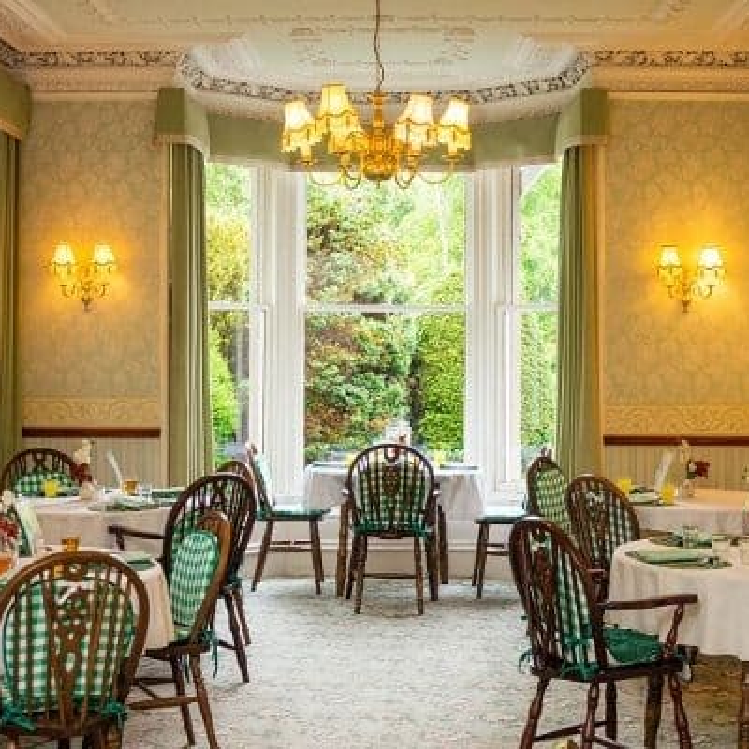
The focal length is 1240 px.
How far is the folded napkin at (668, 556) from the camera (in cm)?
533.2
